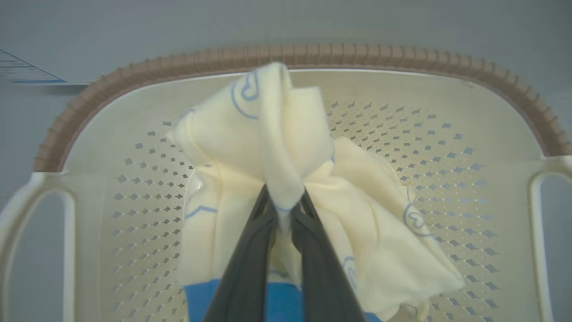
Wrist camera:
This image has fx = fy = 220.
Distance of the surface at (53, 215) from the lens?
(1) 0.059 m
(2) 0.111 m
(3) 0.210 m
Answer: (3) 0.210 m
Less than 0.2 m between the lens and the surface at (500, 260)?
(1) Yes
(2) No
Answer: (1) Yes
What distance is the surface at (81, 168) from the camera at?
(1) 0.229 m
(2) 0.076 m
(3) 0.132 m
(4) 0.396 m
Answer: (3) 0.132 m
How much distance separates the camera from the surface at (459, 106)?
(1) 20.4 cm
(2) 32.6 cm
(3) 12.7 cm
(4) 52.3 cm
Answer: (3) 12.7 cm
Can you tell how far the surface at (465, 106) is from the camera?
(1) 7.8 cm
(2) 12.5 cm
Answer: (2) 12.5 cm
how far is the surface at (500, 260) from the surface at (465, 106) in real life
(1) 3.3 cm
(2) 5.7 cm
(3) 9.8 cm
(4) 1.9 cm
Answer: (3) 9.8 cm
